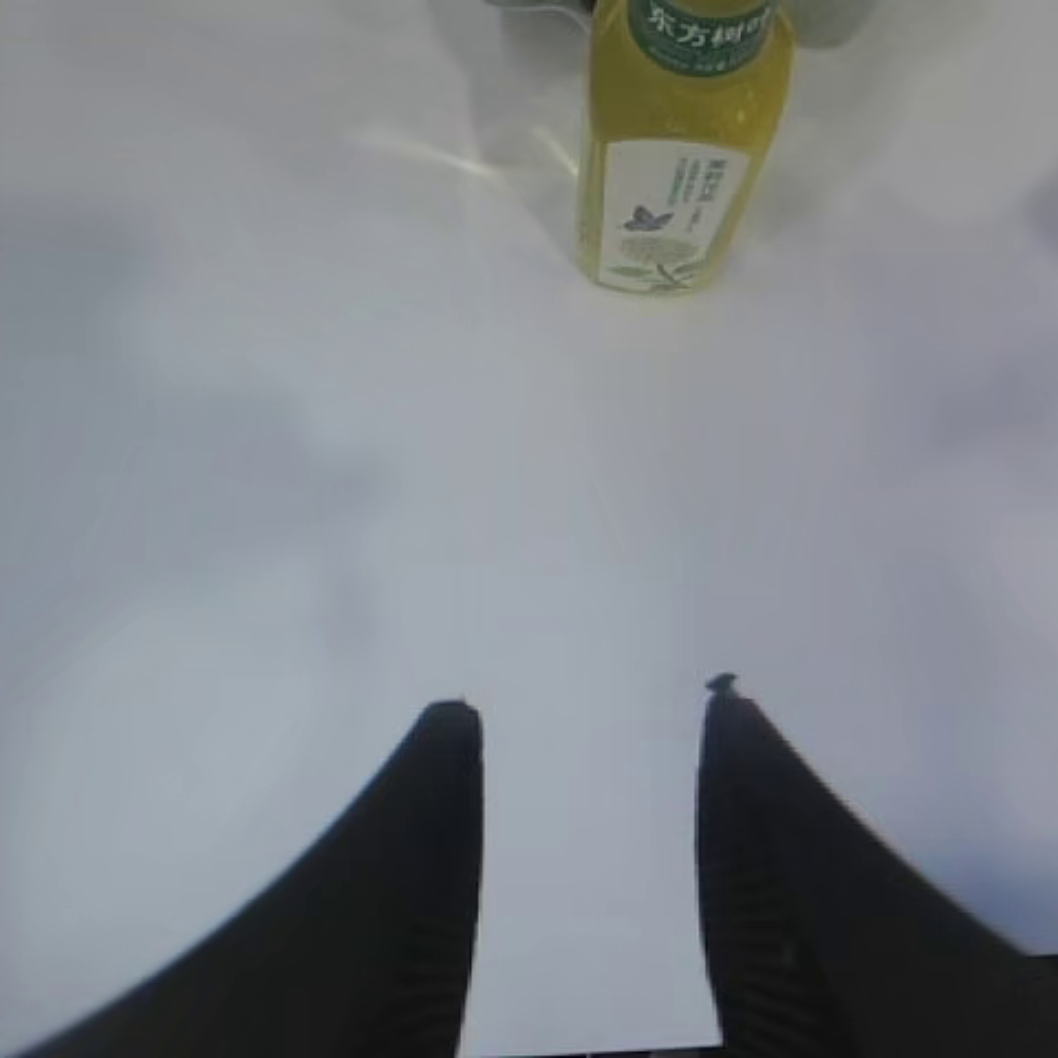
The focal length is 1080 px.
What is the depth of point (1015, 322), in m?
0.452
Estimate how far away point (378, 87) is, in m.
0.464
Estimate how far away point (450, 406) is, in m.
0.438
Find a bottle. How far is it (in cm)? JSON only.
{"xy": [679, 144], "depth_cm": 32.6}
